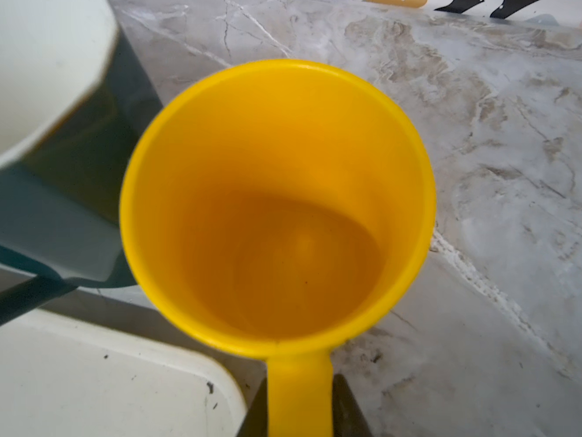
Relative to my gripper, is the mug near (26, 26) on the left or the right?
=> left
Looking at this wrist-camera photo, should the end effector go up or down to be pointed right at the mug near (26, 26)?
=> up
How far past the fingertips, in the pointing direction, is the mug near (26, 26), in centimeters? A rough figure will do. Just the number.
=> 6
